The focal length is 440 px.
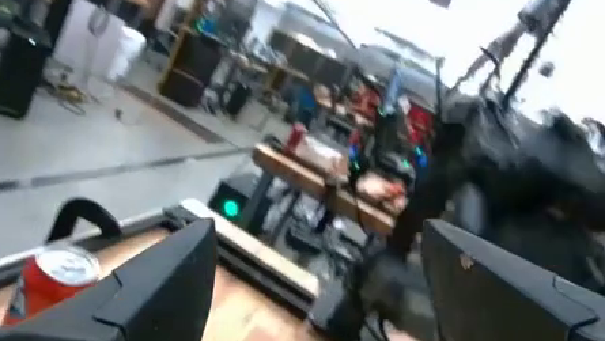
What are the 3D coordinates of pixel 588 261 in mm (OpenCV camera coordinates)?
(188, 60, 297)

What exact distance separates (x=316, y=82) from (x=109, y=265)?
5054 mm

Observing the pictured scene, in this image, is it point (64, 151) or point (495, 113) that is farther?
point (64, 151)

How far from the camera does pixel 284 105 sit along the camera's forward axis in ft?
18.491

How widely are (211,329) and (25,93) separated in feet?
10.309

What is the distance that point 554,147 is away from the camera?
0.338m

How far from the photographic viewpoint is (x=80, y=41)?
4443 mm

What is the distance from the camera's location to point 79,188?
8.604ft

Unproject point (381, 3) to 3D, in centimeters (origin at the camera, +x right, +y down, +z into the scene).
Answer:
(92.1, -196.7, 518.8)

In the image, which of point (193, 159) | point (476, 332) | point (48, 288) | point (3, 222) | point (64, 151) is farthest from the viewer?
point (193, 159)

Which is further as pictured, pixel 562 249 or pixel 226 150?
pixel 226 150

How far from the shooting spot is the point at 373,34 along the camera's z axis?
5.247m

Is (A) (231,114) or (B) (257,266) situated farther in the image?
(A) (231,114)

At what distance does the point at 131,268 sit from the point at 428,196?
64.5 cm

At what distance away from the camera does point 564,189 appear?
1.064 ft

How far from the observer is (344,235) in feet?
10.539

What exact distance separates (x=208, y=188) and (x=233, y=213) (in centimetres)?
138.6

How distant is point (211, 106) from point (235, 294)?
17.088 feet

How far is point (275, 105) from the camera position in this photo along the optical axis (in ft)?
18.509

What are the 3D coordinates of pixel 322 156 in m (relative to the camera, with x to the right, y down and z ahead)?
(0.093, -0.064, 2.078)

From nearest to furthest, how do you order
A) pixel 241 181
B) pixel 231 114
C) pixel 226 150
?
1. pixel 241 181
2. pixel 226 150
3. pixel 231 114

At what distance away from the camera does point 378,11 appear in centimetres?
521.1

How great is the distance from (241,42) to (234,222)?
369.4 centimetres
